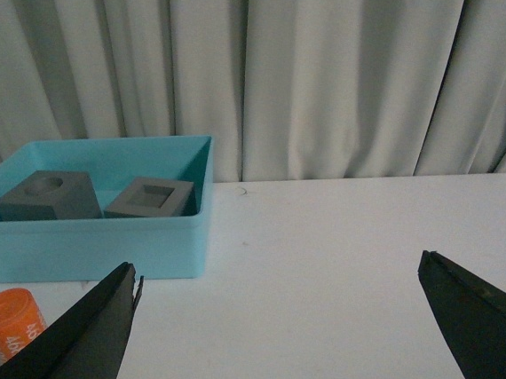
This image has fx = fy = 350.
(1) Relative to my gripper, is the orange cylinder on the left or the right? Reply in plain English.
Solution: The side of the gripper that the orange cylinder is on is the left.
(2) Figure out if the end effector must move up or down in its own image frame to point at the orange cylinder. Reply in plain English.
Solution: For the fingers to point right at the orange cylinder, the wrist-cam view says move down.
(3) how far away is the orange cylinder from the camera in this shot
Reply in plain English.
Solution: The estimated depth of the orange cylinder from the camera is 306 mm.
